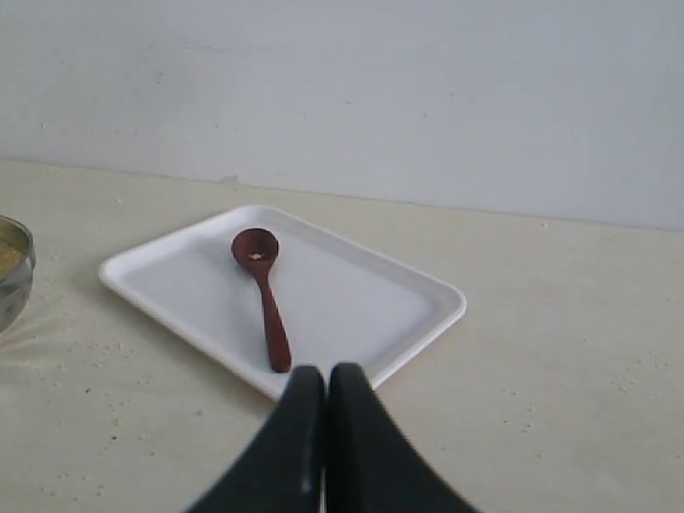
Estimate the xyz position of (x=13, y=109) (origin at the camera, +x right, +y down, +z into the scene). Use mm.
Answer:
(-370, -166, 704)

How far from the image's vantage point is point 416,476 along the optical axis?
8.0 centimetres

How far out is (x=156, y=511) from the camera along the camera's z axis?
1.099 feet

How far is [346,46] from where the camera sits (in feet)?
2.004

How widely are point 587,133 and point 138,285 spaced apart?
0.444 m

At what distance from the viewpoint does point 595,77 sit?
23.27 inches

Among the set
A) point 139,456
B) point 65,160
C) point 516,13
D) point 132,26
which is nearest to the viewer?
point 139,456

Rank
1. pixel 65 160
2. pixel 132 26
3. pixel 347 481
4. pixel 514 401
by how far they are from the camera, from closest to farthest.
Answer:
pixel 347 481 < pixel 514 401 < pixel 132 26 < pixel 65 160

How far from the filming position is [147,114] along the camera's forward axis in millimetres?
682

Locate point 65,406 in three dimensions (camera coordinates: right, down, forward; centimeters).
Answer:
(-17.3, 9.4, 39.6)

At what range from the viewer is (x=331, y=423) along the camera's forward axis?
9.6cm

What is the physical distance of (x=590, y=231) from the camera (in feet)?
2.137

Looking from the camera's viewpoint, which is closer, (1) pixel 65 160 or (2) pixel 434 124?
(2) pixel 434 124

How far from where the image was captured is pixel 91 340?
1.492ft

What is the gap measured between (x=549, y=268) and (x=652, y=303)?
8.8cm

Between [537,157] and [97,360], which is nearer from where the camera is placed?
[97,360]

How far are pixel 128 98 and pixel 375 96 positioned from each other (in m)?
0.269

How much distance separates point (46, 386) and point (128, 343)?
61 millimetres

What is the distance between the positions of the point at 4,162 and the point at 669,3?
70.8 centimetres

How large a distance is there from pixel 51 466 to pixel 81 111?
454mm

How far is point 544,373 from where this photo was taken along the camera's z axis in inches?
17.74

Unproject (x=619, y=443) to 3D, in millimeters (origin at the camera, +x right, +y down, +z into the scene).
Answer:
(170, 115, 396)

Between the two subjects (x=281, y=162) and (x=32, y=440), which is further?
(x=281, y=162)
